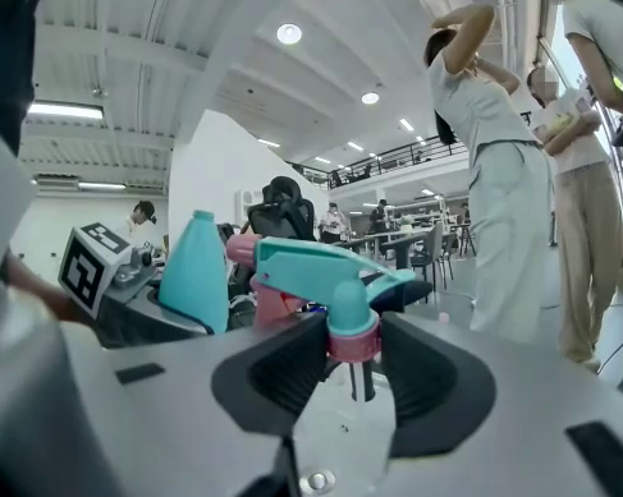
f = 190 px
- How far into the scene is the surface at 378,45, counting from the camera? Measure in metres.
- 3.063 m
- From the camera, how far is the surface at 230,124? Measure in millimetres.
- 3603 mm
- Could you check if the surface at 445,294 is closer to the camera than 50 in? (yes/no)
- no
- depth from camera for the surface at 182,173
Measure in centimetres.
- 271.3 cm
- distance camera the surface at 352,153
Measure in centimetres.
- 693.6 cm
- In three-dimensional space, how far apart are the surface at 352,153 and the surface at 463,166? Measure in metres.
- 4.242 m
